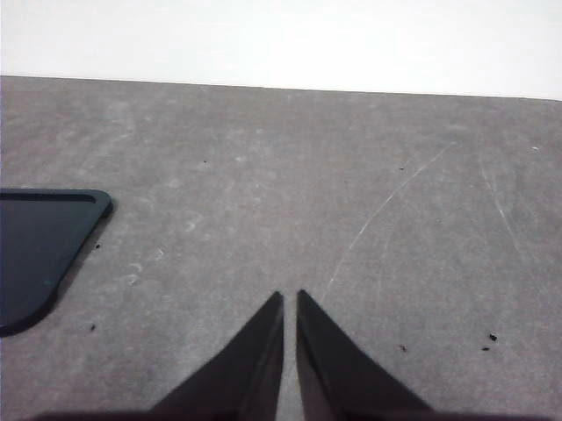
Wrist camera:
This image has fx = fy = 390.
[request] How far does the black tray at pixel (x=35, y=254) sit from the gripper fingertips?
A) 262 millimeters B) 467 millimeters
[reply] A) 262 millimeters
